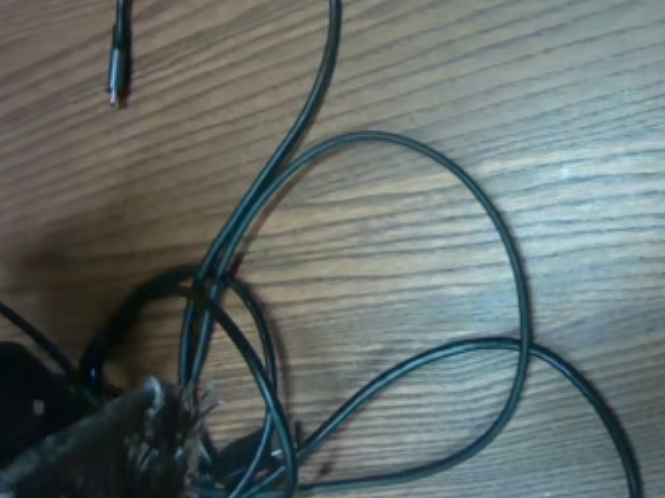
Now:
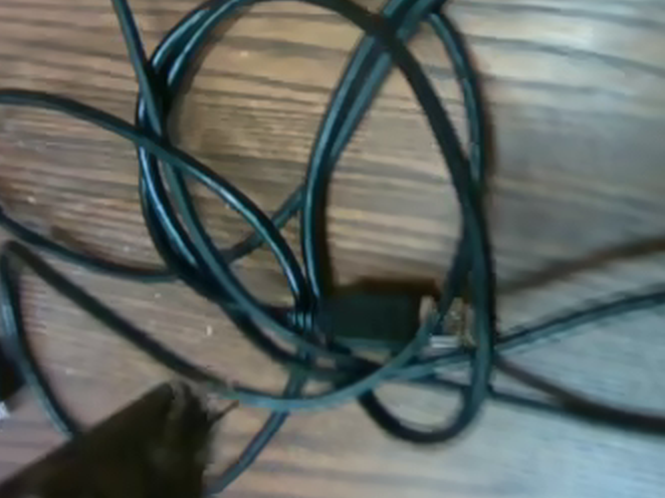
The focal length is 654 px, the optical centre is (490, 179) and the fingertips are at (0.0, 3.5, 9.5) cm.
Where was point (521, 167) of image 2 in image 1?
[304, 349]
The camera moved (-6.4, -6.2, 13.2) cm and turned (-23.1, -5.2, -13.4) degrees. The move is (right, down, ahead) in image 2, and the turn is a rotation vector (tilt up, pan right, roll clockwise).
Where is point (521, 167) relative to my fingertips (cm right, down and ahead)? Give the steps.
In image 1: (304, 349)
Lens distortion: small
Without the rotation = (304, 349) rotated by (23.1, 5.2, 13.4) degrees = (366, 43)
Disparity in x = 366 - 521 = -155 px
Pixels from centre = 366 - 490 = -124 px
Depth = (focal length · move right - pixels from centre · move ahead) / disparity = (654 · (-6.4) - (-124) · 13.2) / (-155) = (-4185.6 - (-1636.8)) / (-155) = -2548.8 / (-155) = 16.4 cm
Right of the camera = (x - centre x) · depth / focal length = (521 - 490) · 16.4 / 654 = 0.8 cm
Down from the camera = (y - centre y) · depth / focal length = (167 - 179) · 16.4 / 654 = -0.3 cm
Offset = (right, down, depth) - fingertips = (0.8, -0.3, 16.4) - (0.0, 3.5, 9.5) = (0.8, -3.8, 6.9) cm
Between the fingers? no
